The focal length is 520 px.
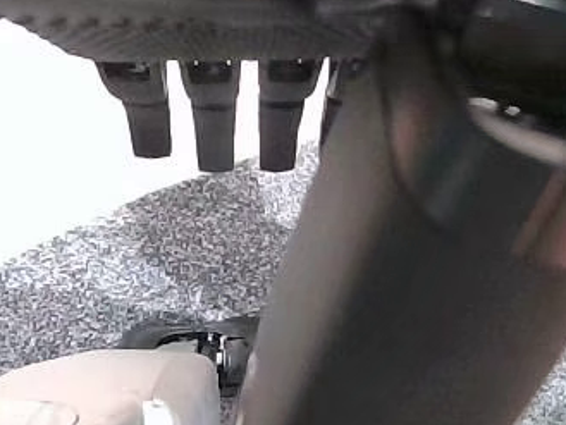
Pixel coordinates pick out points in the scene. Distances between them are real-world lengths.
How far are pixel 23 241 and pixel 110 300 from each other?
0.320ft

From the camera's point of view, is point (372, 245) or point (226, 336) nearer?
point (372, 245)

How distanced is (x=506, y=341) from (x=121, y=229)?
452 millimetres

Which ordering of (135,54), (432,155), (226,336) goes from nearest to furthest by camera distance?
(432,155), (135,54), (226,336)

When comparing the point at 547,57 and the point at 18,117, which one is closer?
the point at 547,57

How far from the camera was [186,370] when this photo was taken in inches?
11.22

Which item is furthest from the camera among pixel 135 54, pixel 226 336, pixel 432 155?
pixel 226 336

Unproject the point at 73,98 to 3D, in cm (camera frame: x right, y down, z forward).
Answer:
(-20.6, -11.1, 49.5)

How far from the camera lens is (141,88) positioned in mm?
155

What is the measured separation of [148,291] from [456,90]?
0.448 metres

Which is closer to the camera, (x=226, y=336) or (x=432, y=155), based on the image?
(x=432, y=155)

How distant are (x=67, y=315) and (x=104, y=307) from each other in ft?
0.103

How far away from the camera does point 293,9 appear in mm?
60

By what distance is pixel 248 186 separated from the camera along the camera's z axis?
50.0 cm

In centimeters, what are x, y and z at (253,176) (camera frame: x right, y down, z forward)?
(-2.9, -3.5, 50.3)

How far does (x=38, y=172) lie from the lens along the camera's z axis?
1.573 feet

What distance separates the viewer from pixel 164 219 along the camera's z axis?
481mm

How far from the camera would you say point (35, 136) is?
1.588 feet

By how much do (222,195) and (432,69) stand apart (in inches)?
17.66

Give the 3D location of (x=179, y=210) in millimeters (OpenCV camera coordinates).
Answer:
(-98, -2, 485)

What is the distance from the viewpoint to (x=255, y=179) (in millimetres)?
503

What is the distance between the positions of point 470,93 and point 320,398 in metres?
0.038

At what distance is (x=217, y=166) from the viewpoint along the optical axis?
0.646 ft
